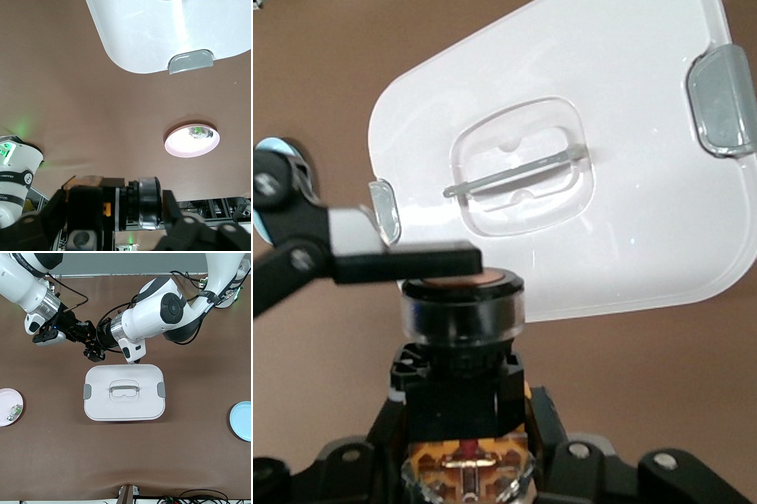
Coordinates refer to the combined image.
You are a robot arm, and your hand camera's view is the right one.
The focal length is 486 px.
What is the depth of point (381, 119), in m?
0.451
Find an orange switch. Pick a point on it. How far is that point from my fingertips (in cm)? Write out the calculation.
Where the fingertips would meet: at (470, 410), depth ≈ 16.4 cm
Orange switch: at (466, 308), depth ≈ 12.3 cm
Ahead = object depth - fingertip depth = 12.3 - 16.4 = -4.1 cm
Right of the fingertips ≈ 0.2 cm
Down from the fingertips ≈ -4.1 cm
Straight-line distance = √(ahead² + right² + down²) = √((-4.1)² + 0.2² + (-4.1)²) = 5.8 cm
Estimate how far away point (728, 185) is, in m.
0.295
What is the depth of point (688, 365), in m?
0.471
